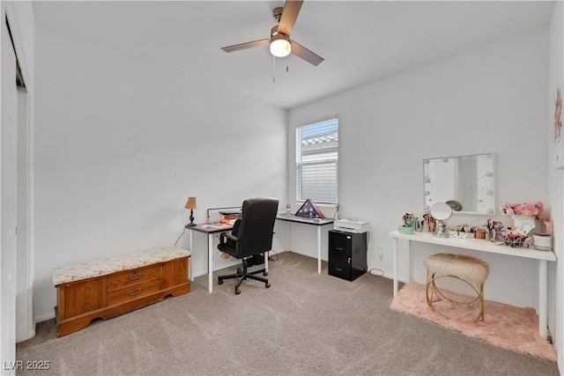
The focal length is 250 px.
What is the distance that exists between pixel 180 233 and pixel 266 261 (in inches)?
50.0

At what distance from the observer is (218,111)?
12.5 ft

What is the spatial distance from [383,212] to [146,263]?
9.98 ft

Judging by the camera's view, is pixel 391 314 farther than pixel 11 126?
Yes

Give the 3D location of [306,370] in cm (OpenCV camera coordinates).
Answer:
(17, 129, 175)

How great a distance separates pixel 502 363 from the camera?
180 centimetres

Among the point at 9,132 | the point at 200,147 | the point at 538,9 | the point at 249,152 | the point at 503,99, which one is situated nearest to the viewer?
the point at 9,132

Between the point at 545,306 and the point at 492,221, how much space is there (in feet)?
2.84

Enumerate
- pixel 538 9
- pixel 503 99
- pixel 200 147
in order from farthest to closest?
pixel 200 147, pixel 503 99, pixel 538 9

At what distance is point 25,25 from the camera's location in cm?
190

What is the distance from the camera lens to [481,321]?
2.30 m

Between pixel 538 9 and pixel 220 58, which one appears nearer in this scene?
pixel 538 9

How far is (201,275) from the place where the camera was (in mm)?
3572

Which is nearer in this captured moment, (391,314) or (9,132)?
(9,132)

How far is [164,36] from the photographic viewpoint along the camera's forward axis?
2.51 metres

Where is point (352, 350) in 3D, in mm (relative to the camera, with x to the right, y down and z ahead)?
(554, 1283, 1960)

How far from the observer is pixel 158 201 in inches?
125

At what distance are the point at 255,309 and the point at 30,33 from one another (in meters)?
3.27

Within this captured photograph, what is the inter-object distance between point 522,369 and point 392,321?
881 millimetres

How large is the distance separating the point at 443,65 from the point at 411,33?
0.83 meters

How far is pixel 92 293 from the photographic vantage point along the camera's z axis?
231cm

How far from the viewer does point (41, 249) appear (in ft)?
7.86

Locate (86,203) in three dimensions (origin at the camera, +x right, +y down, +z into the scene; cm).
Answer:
(-208, 17, 264)
